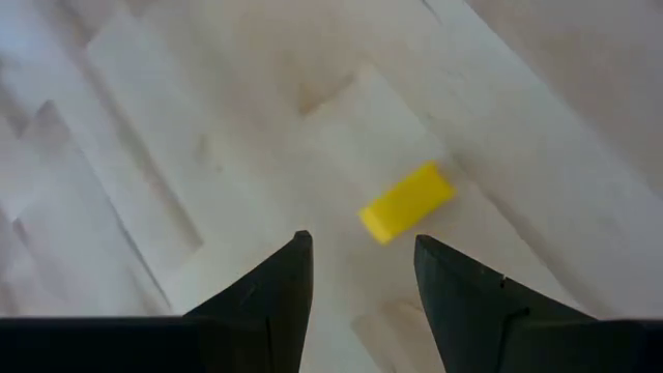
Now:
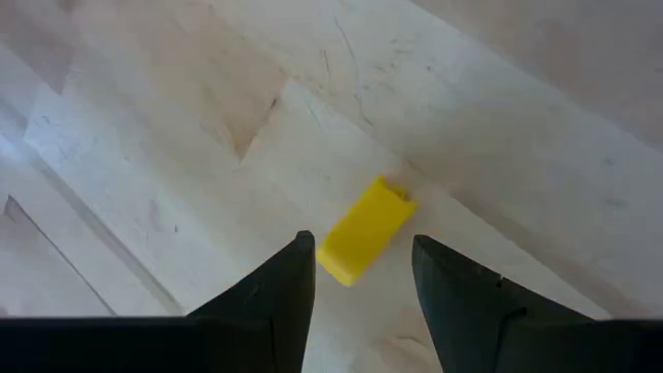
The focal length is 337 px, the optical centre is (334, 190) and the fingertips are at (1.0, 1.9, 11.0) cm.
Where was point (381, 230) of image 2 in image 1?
[421, 205]
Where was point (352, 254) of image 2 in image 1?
[392, 218]
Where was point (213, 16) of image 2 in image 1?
out of view
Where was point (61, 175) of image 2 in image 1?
[113, 89]
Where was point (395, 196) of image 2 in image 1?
[439, 180]
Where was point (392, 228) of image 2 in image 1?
[431, 204]
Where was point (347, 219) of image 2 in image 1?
[392, 192]
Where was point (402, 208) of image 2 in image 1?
[442, 191]
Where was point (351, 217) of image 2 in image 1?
[396, 191]
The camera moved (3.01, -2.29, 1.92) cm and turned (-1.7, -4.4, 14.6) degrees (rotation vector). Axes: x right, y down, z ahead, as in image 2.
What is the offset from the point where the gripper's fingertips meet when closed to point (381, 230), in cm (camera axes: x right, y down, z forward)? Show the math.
Same point in image 1: (421, 205)
Lens distortion: small
With the camera's turn undone = (421, 205) rotated by (1.7, 4.4, -14.6) degrees = (449, 169)
Shift in x = 449 − 381 = 68 px
Pixels from centre = 449 − 334 = 115 px
Depth = (focal length × move right − pixels from centre × move ahead) ÷ shift = (337 × 3.01 − 115 × 1.92) ÷ 68 = (1014.37 − 220.8) ÷ 68 = 793.57 ÷ 68 = 11.7 cm
Right of the camera = (x − centre x) × depth ÷ focal length = (381 − 334) × 11.7 ÷ 337 = 1.6 cm
Down from the camera = (y − centre y) × depth ÷ focal length = (230 − 190) × 11.7 ÷ 337 = 1.4 cm
From the fingertips = (right, down, depth) − fingertips = (1.6, 1.4, 11.7) − (1.0, 1.9, 11.0) = (0.6, -0.5, 0.7) cm
If I closed now, would that point be between the fingertips? maybe
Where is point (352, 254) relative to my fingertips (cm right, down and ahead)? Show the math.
Same point in image 1: (392, 218)
Lens distortion: small
With the camera's turn undone = (392, 218) rotated by (1.7, 4.4, -14.6) degrees = (423, 189)
Shift in x = 423 − 352 = 71 px
Pixels from centre = 423 − 334 = 89 px
Depth = (focal length × move right − pixels from centre × move ahead) ÷ shift = (337 × 3.01 − 89 × 1.92) ÷ 71 = (1014.37 − 170.88) ÷ 71 = 843.49 ÷ 71 = 11.9 cm
Right of the camera = (x − centre x) × depth ÷ focal length = (352 − 334) × 11.9 ÷ 337 = 0.6 cm
Down from the camera = (y − centre y) × depth ÷ focal length = (254 − 190) × 11.9 ÷ 337 = 2.3 cm
From the fingertips = (right, down, depth) − fingertips = (0.6, 2.3, 11.9) − (1.0, 1.9, 11.0) = (-0.4, 0.4, 0.9) cm
If I closed now, would that point be between the fingertips? maybe
